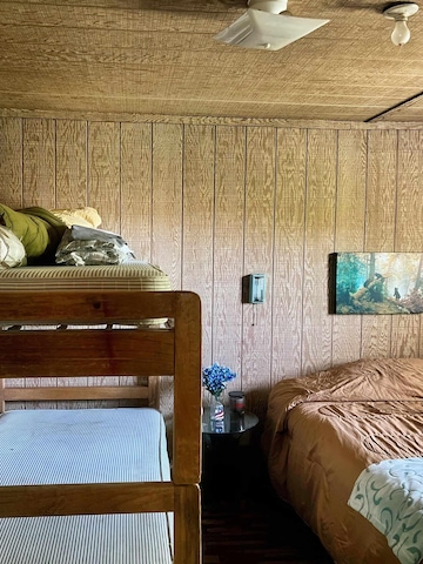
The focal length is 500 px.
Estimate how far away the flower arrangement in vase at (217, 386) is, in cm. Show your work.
Endpoints: (226, 366), (210, 420)
Physical span ≈ 32.8 cm
Span in the image = √((226 − 210)² + (420 − 366)²) = 56 px
Depth = focal length × physical span ÷ span in the image = 500 × 32.8 ÷ 56 = 292.9 cm
